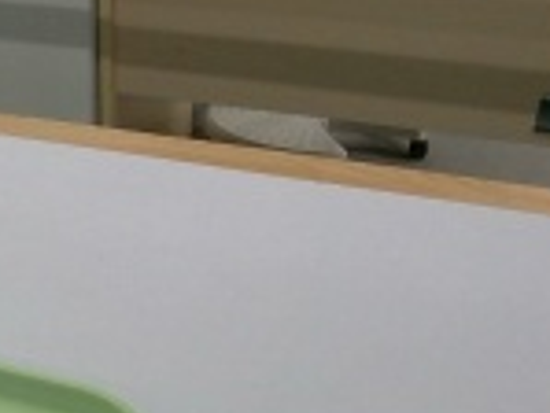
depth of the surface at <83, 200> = 39 centimetres
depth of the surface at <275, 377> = 27 centimetres
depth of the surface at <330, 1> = 135 centimetres
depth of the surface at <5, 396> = 24 centimetres
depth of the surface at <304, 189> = 43 centimetres
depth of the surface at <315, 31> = 137 centimetres
